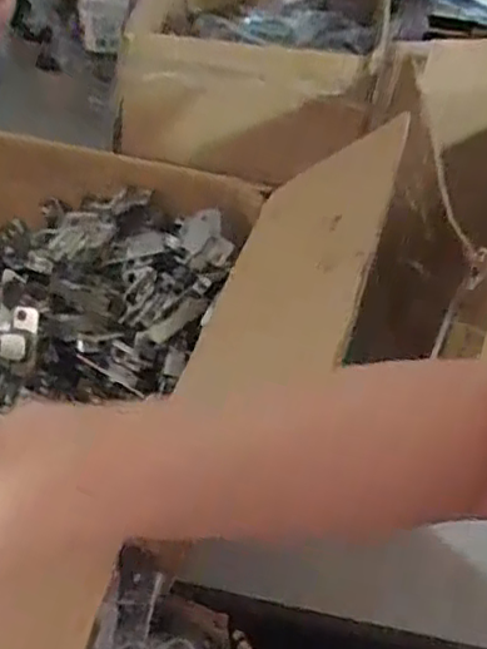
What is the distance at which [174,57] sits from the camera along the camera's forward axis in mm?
732

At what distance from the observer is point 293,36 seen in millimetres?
867

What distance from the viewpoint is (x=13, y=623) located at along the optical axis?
0.398m

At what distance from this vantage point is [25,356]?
0.594 metres

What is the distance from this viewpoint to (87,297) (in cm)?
62.3

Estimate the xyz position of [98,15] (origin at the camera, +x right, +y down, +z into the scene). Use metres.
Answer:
(-0.191, -0.402, 1.030)

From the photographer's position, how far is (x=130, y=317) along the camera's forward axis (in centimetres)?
62.4

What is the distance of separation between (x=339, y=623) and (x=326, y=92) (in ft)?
1.589

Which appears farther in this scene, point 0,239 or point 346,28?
point 346,28

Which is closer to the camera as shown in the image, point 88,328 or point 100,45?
point 88,328

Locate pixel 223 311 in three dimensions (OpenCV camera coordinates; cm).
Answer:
(-1.1, -0.7, 43.7)

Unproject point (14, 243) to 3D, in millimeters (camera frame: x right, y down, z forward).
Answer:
(-226, -79, 761)

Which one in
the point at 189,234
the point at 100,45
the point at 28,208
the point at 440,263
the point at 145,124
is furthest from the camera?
the point at 100,45

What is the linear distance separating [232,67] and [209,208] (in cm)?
16.0

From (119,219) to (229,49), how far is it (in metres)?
0.196

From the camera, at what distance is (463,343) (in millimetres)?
545

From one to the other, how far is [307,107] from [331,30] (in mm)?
200

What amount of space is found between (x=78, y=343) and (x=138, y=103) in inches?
12.47

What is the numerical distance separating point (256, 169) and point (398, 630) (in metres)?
0.447

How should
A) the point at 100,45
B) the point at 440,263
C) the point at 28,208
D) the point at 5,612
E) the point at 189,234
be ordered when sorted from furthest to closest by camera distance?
the point at 100,45, the point at 28,208, the point at 189,234, the point at 440,263, the point at 5,612

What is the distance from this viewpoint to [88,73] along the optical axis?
111.9 cm

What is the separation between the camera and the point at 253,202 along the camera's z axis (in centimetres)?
65.4

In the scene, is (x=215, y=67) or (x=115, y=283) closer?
(x=115, y=283)
